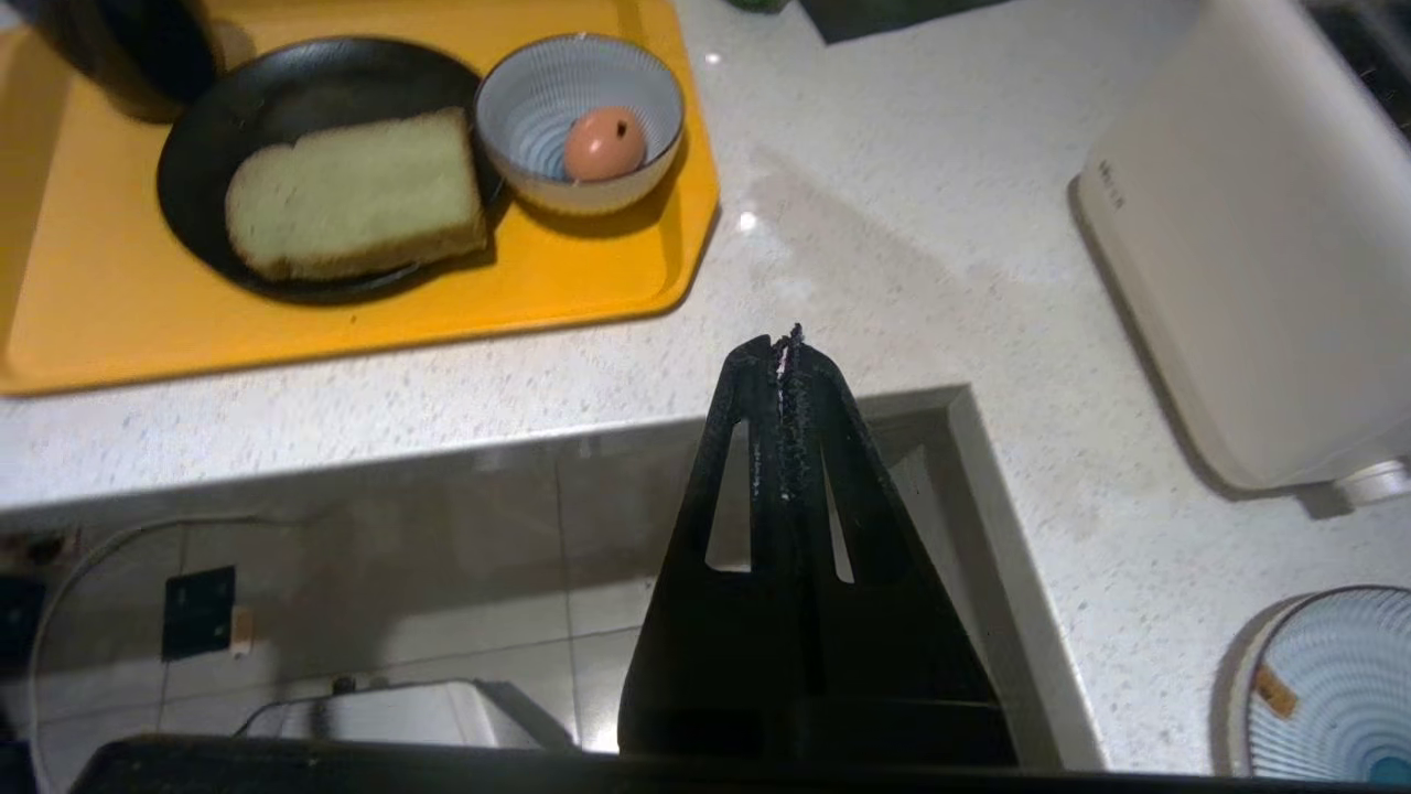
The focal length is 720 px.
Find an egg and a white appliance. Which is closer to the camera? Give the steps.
Egg: at (603, 142), depth: about 40.7 cm
White appliance: at (1258, 243), depth: about 33.4 cm
Depths: 33.4 < 40.7
Closer to the camera: white appliance
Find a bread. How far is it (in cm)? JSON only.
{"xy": [356, 194], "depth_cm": 39.8}
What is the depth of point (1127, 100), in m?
0.525
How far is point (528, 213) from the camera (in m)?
0.439
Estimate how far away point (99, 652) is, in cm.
106.9
